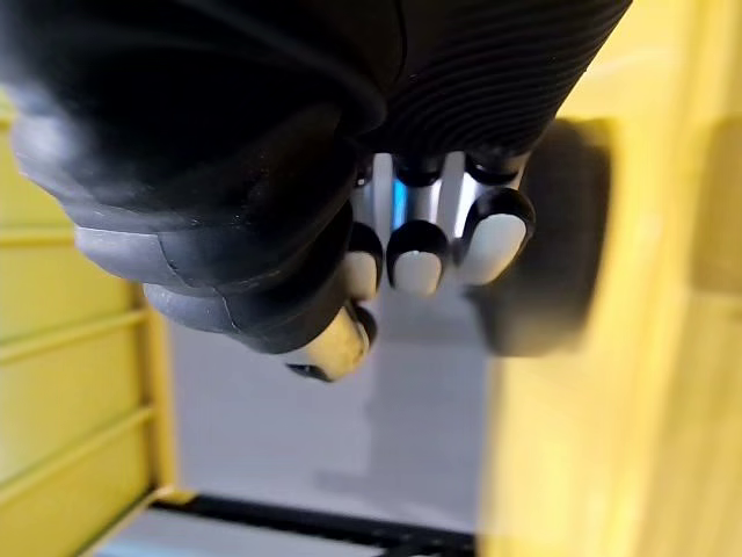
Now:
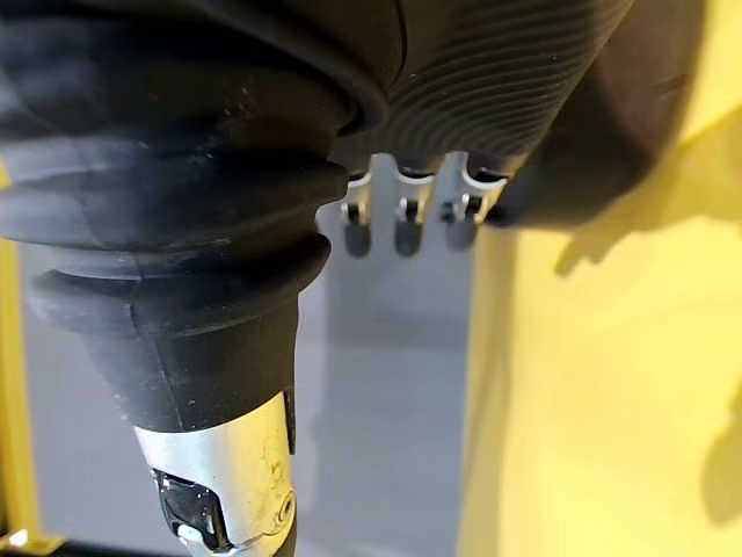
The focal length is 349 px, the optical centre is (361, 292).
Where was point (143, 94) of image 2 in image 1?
on the gripper
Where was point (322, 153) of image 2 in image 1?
on the gripper
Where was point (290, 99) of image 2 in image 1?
on the gripper
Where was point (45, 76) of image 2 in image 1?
on the gripper
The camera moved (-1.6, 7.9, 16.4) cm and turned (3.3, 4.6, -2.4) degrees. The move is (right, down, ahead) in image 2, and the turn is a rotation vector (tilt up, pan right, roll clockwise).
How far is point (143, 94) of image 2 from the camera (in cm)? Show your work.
In image 1: it moves with the camera, so can't triangulate
Depth ≈ 3.8 cm
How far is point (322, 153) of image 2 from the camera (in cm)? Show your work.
In image 1: it moves with the camera, so can't triangulate
Depth ≈ 6.3 cm
